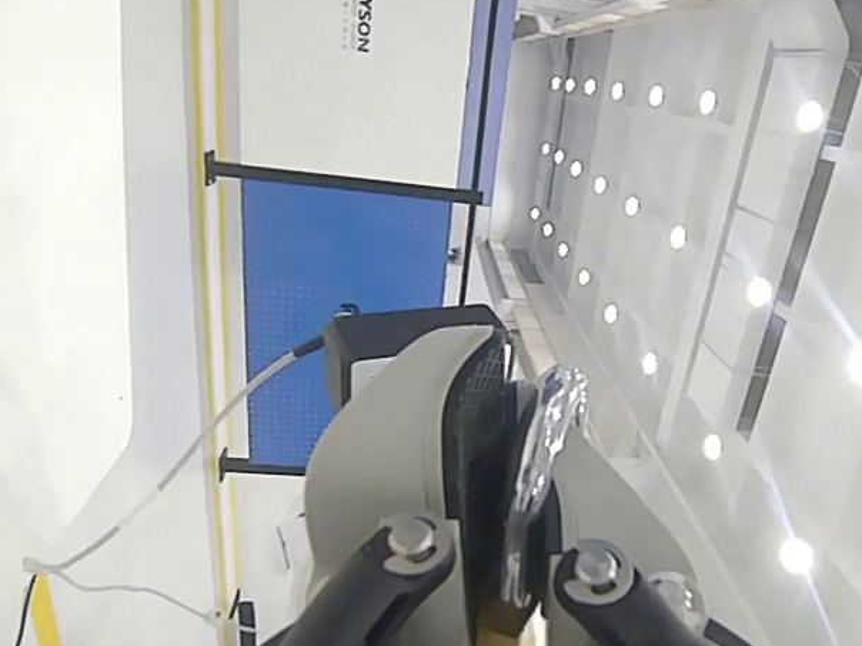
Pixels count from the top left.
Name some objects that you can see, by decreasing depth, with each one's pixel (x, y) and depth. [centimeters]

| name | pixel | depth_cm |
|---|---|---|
| ceiling light | [797, 556] | 567.9 |
| blue partition board | [308, 253] | 315.0 |

